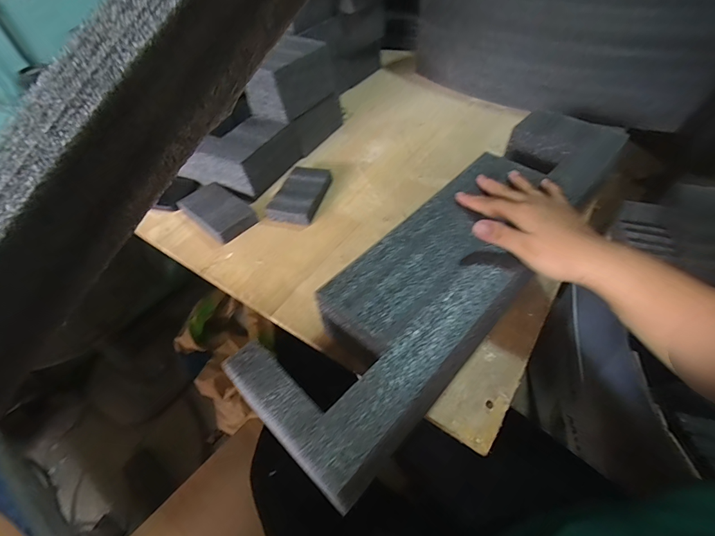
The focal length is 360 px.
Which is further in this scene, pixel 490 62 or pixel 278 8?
pixel 490 62

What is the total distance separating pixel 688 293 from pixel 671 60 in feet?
1.800

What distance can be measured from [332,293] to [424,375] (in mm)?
127

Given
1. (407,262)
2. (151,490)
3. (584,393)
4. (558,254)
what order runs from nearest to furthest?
(558,254)
(407,262)
(584,393)
(151,490)

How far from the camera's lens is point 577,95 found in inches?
29.43

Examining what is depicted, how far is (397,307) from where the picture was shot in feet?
1.203

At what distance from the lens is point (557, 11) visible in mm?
623

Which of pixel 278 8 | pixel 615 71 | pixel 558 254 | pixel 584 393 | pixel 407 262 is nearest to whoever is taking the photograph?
pixel 278 8

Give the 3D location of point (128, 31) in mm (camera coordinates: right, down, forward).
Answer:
(-86, -89, 134)

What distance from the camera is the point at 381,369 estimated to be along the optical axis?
0.323m

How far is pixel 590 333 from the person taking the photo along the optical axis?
79.0 cm

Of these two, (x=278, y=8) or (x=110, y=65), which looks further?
(x=278, y=8)

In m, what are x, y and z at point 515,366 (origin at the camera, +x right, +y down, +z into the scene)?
(0.179, 0.111, 0.408)

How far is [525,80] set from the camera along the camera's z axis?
0.782 meters

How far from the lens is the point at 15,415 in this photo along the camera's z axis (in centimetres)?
109.6

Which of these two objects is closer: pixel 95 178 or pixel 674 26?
pixel 95 178

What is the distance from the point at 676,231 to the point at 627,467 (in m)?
0.435

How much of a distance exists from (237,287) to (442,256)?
0.288 metres

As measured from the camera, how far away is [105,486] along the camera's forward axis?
1066 mm

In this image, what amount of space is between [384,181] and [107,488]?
1.204 meters

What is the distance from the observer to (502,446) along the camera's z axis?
49.9cm

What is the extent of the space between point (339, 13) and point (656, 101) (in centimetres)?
66.1

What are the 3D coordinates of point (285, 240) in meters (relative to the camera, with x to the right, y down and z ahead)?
(-0.113, -0.044, 0.565)
